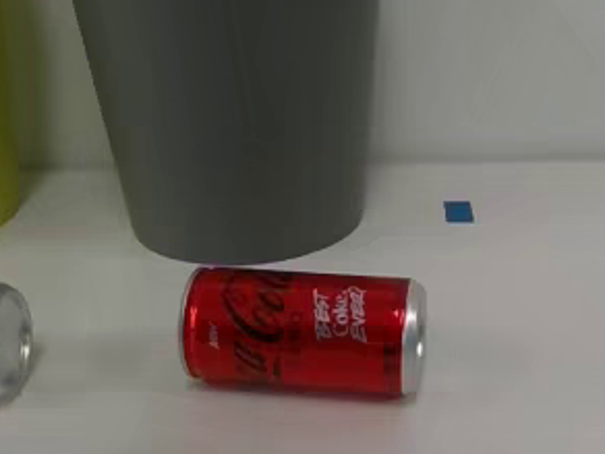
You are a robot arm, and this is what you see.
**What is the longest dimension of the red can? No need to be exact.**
106 mm

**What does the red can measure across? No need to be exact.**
53 mm

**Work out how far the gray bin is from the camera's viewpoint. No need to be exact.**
427 mm

